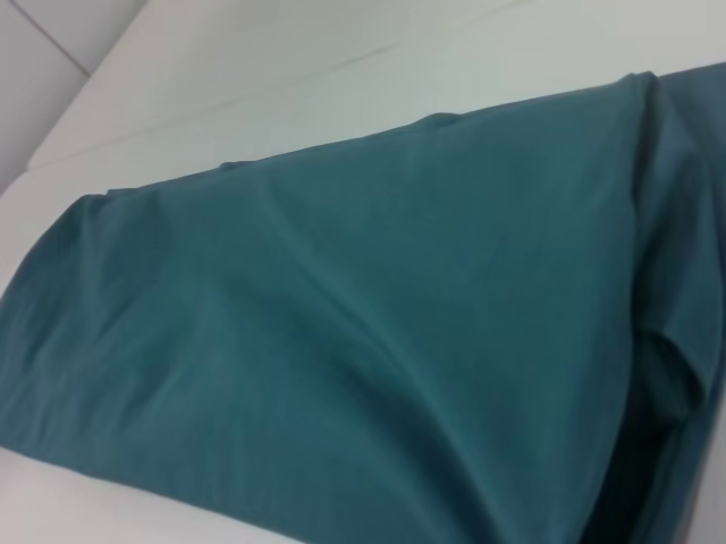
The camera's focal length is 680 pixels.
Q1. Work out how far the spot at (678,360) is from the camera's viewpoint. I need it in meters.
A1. 0.221 m

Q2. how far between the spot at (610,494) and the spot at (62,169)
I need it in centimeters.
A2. 73.2 cm

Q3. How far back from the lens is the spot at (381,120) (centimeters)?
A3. 44.2 cm

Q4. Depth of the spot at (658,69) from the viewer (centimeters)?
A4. 32.2 cm

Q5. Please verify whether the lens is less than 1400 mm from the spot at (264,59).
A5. Yes

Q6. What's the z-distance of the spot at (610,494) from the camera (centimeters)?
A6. 20.8 cm

